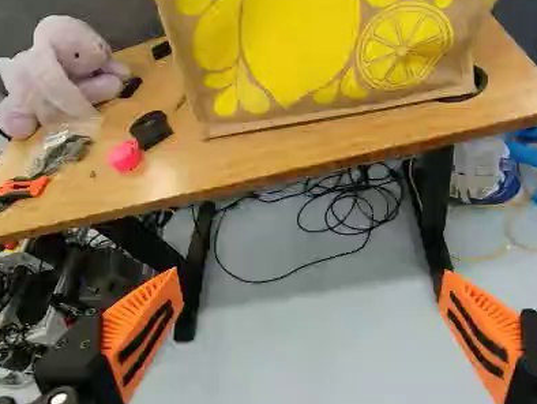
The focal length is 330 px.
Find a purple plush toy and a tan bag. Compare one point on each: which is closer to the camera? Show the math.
Purple plush toy: pixel (57, 77), depth ≈ 62.5 cm
Tan bag: pixel (312, 21), depth ≈ 43.8 cm
Comparison: 43.8 < 62.5
Closer to the camera: tan bag
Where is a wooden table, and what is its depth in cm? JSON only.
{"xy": [284, 160], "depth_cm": 47.4}
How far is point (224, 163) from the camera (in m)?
0.505
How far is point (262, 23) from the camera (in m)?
0.451
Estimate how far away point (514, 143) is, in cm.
106.3
